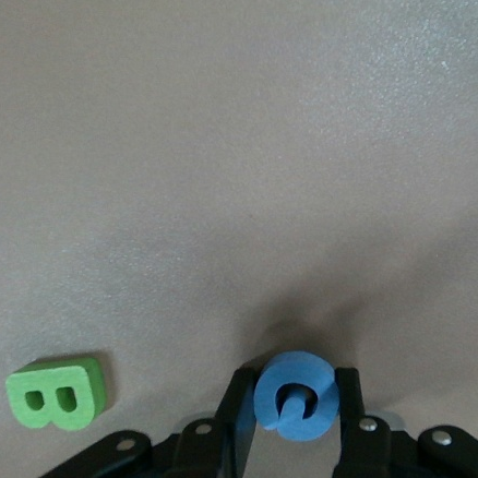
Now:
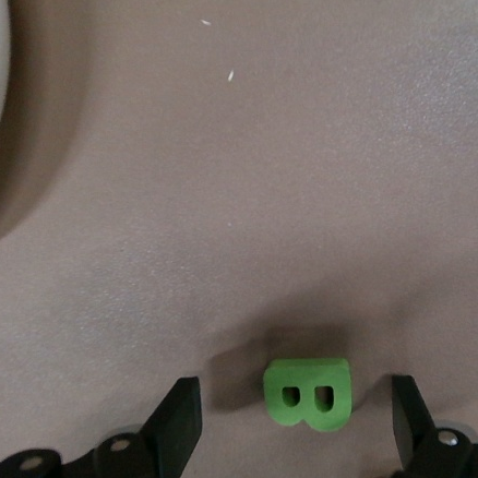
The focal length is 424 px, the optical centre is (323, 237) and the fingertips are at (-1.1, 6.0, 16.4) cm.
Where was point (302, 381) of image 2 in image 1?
[43, 384]
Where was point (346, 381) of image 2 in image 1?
[84, 380]
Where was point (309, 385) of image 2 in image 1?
[50, 388]
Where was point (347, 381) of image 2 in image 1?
[85, 380]
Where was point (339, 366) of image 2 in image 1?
[77, 366]
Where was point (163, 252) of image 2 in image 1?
out of view
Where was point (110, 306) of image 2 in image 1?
out of view
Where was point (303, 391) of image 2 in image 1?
[46, 393]
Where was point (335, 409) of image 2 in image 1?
[80, 408]
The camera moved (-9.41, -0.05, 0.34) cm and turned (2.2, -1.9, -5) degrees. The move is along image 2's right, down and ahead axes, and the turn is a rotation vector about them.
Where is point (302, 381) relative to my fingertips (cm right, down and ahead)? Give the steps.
Same point in image 1: (43, 384)
Lens distortion: small
Corrected for the turn = (43, 384) rotated by (-2.2, 1.9, 5) degrees = (47, 375)
Parallax in x = 47 − 302 = -255 px
Pixels from centre = 47 − 323 = -276 px
Depth = (focal length × move right − pixels from centre × move ahead) ÷ parallax = (424 × (-9.41) − (-276) × 0.34) ÷ (-255) = (-3989.84 − (-93.84)) ÷ (-255) = -3896 ÷ (-255) = 15.3 cm
Right of the camera = (x − centre x) × depth ÷ focal length = (302 − 323) × 15.3 ÷ 424 = -0.8 cm
Down from the camera = (y − centre y) × depth ÷ focal length = (381 − 237) × 15.3 ÷ 424 = 5.2 cm
From the fingertips = (right, down, depth) − fingertips = (-0.8, 5.2, 15.3) − (-1.1, 6.0, 16.4) = (0.3, -0.8, -1.1) cm
Between the fingers? yes
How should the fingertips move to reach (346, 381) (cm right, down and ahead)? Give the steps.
Same point in image 1: (84, 380)
Lens distortion: small
Corrected for the turn = (84, 380) rotated by (-2.2, 1.9, 5) degrees = (87, 375)
Parallax in x = 87 − 346 = -259 px
Pixels from centre = 87 − 323 = -236 px
Depth = (focal length × move right − pixels from centre × move ahead) ÷ parallax = (424 × (-9.41) − (-236) × 0.34) ÷ (-259) = (-3989.84 − (-80.24)) ÷ (-259) = -3909.6 ÷ (-259) = 15.1 cm
Right of the camera = (x − centre x) × depth ÷ focal length = (346 − 323) × 15.1 ÷ 424 = 0.8 cm
Down from the camera = (y − centre y) × depth ÷ focal length = (381 − 237) × 15.1 ÷ 424 = 5.1 cm
From the fingertips = (right, down, depth) − fingertips = (0.8, 5.1, 15.1) − (-1.1, 6.0, 16.4) = (1.9, -0.9, -1.3) cm
Between the fingers? yes
